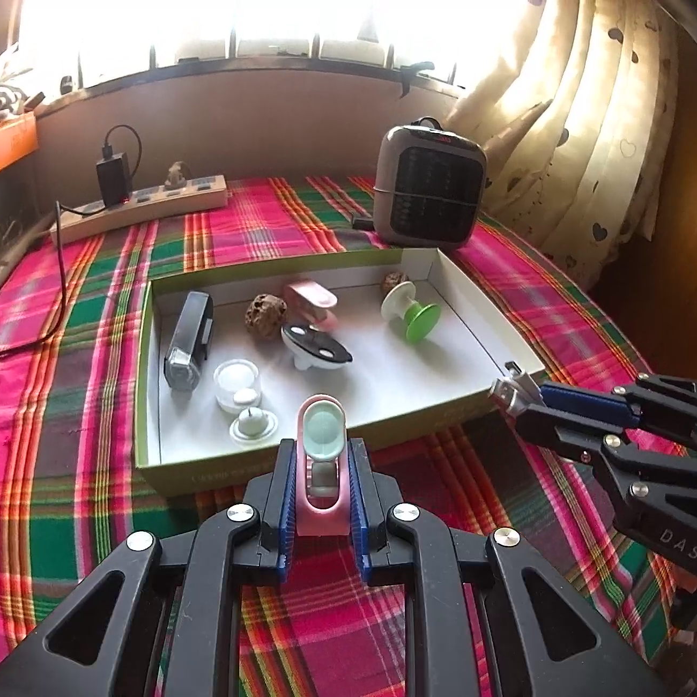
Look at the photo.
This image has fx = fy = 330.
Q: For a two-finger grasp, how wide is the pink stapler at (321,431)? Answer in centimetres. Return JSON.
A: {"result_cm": 1.7}
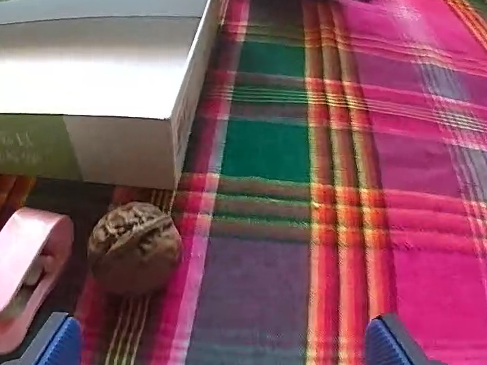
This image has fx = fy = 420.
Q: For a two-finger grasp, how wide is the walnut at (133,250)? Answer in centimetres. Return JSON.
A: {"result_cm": 2.8}
